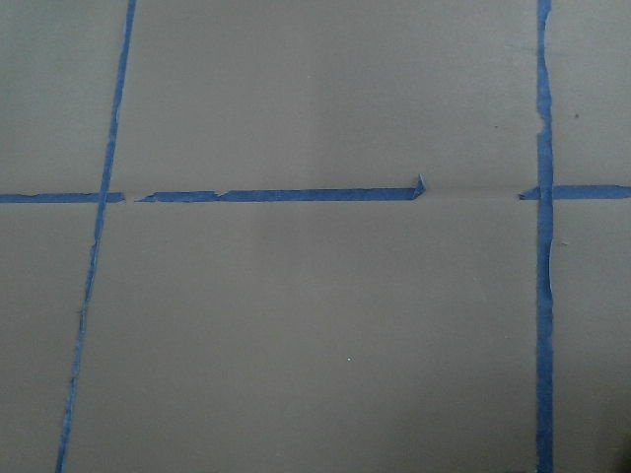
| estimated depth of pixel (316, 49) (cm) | 40.6 |
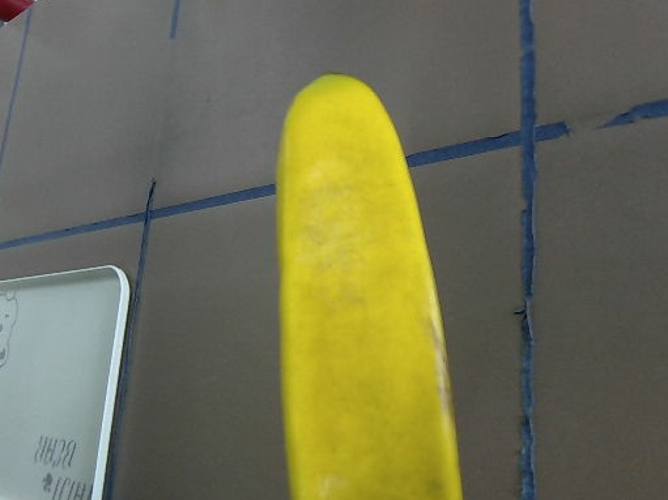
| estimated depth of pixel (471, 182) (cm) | 40.1 |
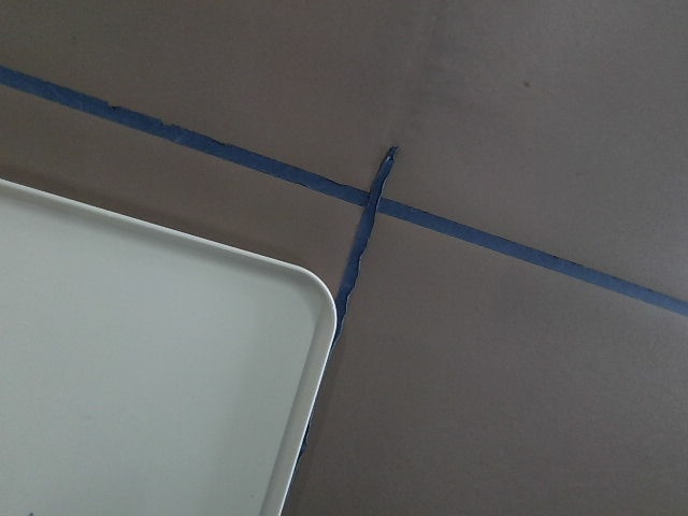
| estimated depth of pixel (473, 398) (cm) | 34.2 |
